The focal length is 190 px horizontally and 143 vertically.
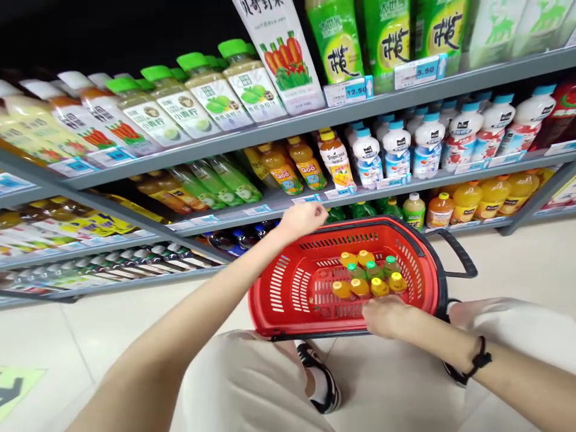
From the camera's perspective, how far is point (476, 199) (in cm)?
52.6

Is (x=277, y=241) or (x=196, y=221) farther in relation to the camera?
(x=196, y=221)

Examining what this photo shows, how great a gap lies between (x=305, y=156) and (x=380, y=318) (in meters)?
0.474

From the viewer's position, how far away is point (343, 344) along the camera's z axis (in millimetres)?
664

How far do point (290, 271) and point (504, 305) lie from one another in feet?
1.921

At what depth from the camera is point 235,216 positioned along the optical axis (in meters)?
0.659

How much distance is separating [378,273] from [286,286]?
1.041ft

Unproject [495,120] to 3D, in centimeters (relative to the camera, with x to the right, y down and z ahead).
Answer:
(42.7, -26.8, 30.5)

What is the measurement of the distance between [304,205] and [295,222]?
0.181 feet

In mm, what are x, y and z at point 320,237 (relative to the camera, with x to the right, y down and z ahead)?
(114, 98, 655)

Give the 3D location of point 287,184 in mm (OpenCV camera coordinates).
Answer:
(3, -122, 568)

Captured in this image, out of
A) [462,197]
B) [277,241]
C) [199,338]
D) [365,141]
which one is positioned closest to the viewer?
[199,338]

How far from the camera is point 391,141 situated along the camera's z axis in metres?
0.376

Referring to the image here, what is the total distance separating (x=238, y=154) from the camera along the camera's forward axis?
726 mm

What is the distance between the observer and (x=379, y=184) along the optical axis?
0.466m

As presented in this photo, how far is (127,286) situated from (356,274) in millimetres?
1260

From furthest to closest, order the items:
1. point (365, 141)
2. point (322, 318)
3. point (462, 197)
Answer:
point (322, 318)
point (462, 197)
point (365, 141)

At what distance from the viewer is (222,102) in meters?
0.345

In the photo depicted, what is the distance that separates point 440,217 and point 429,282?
38.0 cm

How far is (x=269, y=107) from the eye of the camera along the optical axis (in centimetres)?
34.0

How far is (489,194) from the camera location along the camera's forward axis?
499 millimetres

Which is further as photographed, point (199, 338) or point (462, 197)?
point (462, 197)

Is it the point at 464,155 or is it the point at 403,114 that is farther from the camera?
the point at 403,114
